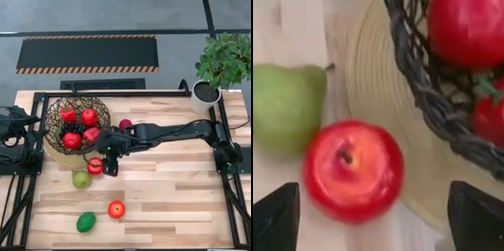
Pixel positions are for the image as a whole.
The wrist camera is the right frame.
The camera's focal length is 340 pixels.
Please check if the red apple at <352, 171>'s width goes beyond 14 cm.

No

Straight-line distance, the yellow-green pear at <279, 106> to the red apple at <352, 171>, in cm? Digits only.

7.2

